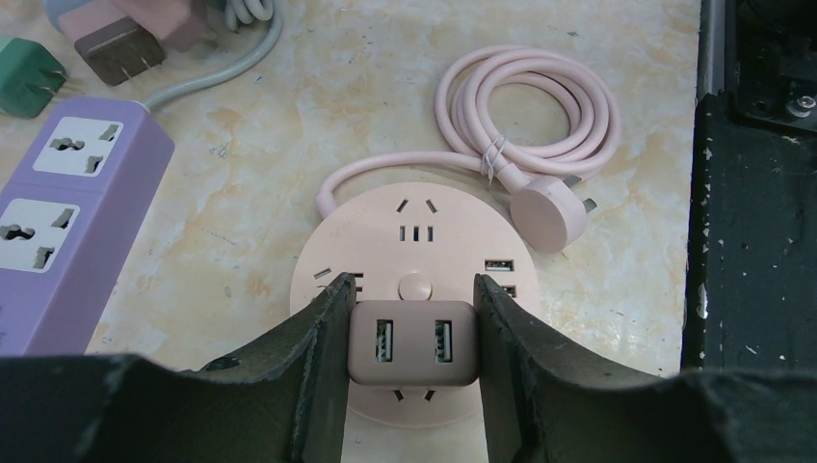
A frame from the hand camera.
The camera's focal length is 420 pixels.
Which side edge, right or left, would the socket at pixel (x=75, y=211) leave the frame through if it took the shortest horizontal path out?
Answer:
left
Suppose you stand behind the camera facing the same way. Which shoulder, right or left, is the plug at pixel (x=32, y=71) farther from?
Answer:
right
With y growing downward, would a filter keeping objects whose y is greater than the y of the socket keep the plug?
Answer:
no
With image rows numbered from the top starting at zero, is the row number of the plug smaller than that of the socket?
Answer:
yes
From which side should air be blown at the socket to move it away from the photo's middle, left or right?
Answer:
right
